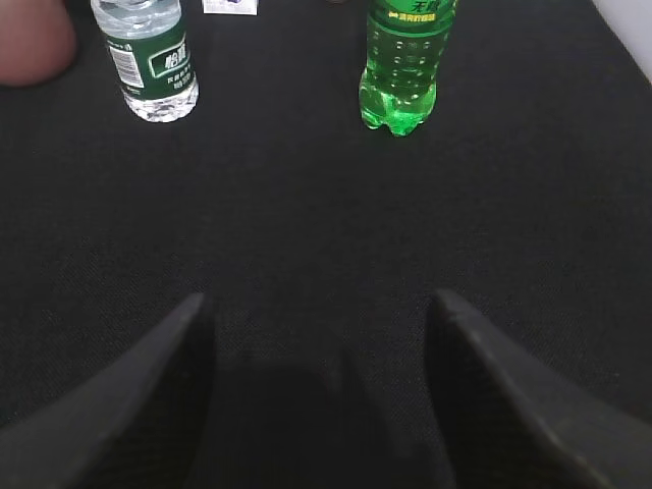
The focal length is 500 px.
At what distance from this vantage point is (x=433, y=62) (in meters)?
0.34

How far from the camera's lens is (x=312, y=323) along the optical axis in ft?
0.93

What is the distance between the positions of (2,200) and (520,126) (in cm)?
37.5

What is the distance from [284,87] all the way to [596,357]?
0.973 ft

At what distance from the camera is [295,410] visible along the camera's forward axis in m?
0.26

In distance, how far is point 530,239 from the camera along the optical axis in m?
0.33

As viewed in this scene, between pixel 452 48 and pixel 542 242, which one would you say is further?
pixel 452 48

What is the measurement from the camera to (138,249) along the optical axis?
0.31 m

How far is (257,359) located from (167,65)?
0.21 metres

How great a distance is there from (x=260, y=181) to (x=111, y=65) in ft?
0.61

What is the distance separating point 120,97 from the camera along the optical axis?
15.75 inches

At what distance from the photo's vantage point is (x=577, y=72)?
440mm

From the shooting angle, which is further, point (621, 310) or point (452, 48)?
point (452, 48)

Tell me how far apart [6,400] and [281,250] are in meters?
0.16

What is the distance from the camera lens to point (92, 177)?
0.35m

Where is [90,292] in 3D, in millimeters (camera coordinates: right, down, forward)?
(-138, 39, 291)

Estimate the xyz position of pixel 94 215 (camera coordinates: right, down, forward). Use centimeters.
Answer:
(-15.2, -0.7, 32.7)

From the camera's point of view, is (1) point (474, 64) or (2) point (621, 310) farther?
(1) point (474, 64)

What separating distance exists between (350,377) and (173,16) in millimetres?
252

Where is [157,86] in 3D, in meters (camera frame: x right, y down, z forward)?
(-0.120, -0.098, 0.353)

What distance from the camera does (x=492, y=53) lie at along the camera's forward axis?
45.5 centimetres
